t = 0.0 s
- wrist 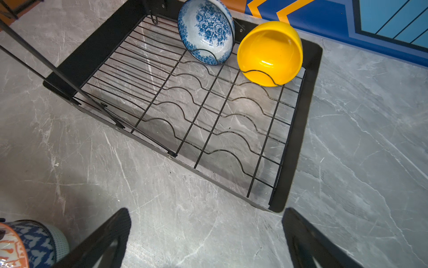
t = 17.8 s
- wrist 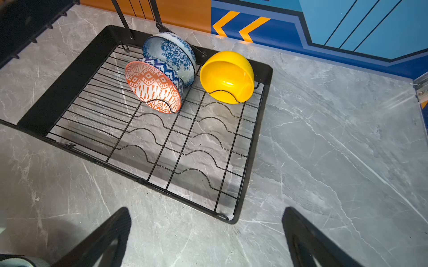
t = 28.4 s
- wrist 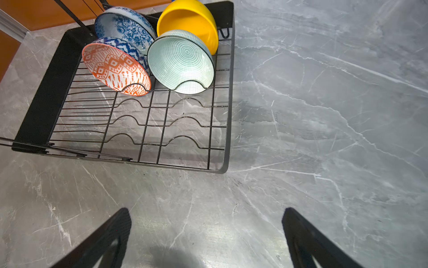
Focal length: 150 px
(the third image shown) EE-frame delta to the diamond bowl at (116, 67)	19.3 centimeters to the left, 5.4 centimeters up, 28.2 centimeters forward.
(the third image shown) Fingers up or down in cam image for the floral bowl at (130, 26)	Up.
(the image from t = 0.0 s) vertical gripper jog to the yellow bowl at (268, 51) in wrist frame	8.4 centimeters up.
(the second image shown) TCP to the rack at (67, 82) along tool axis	26.8 centimeters.
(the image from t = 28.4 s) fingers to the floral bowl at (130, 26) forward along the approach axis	32.0 centimeters.
